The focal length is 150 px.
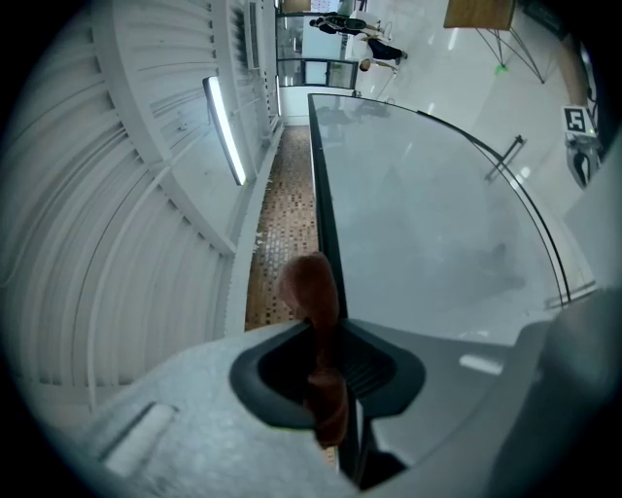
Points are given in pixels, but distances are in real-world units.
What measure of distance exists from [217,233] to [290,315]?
43.61 inches

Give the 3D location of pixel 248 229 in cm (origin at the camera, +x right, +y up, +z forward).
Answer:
(-93.7, 26.8, 183.1)

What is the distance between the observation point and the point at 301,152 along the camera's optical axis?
307.6cm

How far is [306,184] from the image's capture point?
2.430 meters

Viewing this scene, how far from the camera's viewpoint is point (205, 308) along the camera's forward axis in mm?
1210

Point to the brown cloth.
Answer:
(314, 291)

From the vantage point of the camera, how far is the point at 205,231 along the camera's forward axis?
1248 mm

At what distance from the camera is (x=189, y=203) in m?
0.962

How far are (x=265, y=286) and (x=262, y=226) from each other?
835mm

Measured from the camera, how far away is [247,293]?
1.428m

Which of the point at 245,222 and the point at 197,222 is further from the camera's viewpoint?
the point at 245,222

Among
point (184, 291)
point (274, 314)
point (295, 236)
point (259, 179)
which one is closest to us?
point (184, 291)

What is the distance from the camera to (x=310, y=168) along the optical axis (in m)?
2.712

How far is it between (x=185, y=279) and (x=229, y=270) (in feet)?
1.796

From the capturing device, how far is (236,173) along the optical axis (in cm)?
133.3

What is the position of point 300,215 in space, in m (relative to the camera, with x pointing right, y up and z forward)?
(-0.257, 0.479, 2.038)

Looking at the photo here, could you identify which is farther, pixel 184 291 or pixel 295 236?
pixel 295 236

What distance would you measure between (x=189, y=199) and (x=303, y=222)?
4.401ft
